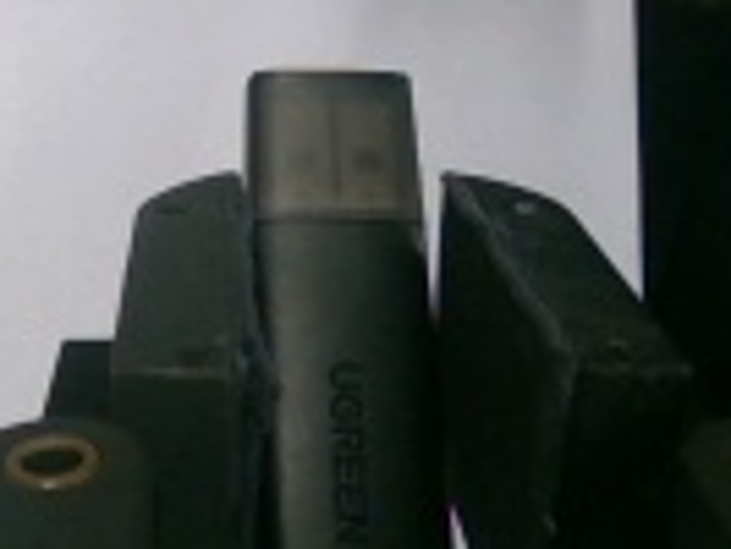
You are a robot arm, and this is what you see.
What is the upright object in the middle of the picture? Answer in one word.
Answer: Dongle
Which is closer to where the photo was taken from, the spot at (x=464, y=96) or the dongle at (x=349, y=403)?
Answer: the dongle at (x=349, y=403)
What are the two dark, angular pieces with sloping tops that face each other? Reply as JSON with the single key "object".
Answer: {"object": "gripper jaws"}
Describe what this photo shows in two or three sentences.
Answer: A black UGREEN USB device with a see-through smoky cap stands upright between the two dark jaws of a gripper. Behind it is a plain, pale surface, with a very dark area along the right edge. The picture is rather blurry and dim.
